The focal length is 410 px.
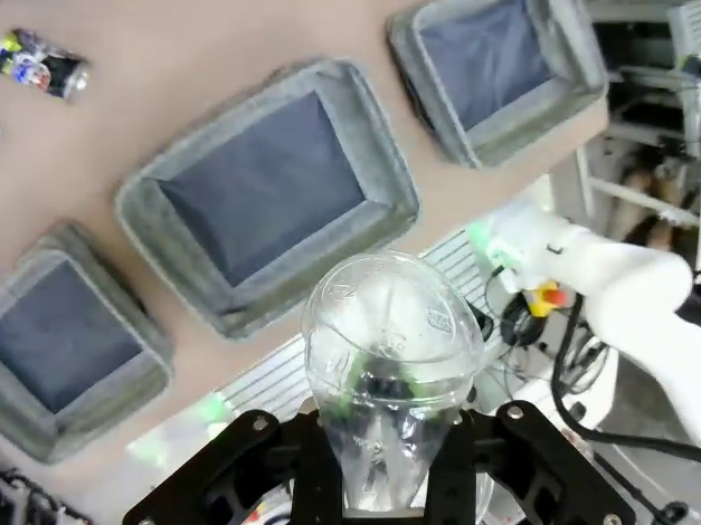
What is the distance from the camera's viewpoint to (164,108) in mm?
391

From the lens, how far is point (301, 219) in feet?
1.628

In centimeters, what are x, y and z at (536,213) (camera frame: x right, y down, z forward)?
(37.3, -9.9, 75.5)

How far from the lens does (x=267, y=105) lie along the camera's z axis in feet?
1.396

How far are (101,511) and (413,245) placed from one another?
2288 mm

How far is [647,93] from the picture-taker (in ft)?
5.013

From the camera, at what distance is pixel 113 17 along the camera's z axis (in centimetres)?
32.6

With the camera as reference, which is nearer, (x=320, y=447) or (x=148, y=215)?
(x=320, y=447)

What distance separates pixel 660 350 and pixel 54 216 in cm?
82.6

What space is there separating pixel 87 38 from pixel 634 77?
5.586 feet

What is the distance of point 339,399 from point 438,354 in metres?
0.029

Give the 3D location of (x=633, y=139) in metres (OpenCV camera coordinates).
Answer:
(1.257, -0.556, 1.436)

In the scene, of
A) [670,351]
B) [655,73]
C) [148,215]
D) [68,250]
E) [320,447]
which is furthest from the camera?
[655,73]

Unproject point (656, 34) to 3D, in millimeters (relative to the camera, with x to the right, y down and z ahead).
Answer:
(1442, -1092, 1285)

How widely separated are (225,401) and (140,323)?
37.7 cm

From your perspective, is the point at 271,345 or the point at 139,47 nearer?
the point at 139,47

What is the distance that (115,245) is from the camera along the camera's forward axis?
0.424 metres

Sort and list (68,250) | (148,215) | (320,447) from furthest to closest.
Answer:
(148,215) → (68,250) → (320,447)

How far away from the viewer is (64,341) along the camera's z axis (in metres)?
0.429

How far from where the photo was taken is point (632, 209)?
201.9 centimetres

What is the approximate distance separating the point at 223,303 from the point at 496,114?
460mm

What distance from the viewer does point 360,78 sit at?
0.391m

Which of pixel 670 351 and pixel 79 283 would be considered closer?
pixel 79 283
